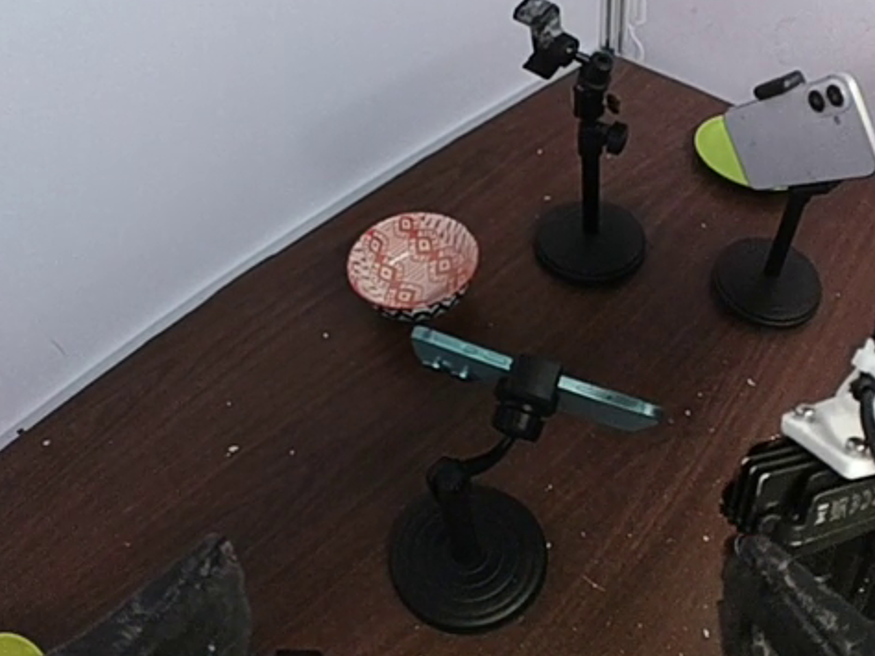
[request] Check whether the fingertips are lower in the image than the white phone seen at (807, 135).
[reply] Yes.
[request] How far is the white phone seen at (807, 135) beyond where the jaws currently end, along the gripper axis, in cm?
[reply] 32.8 cm more.
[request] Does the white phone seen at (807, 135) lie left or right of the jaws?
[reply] Looks like right.
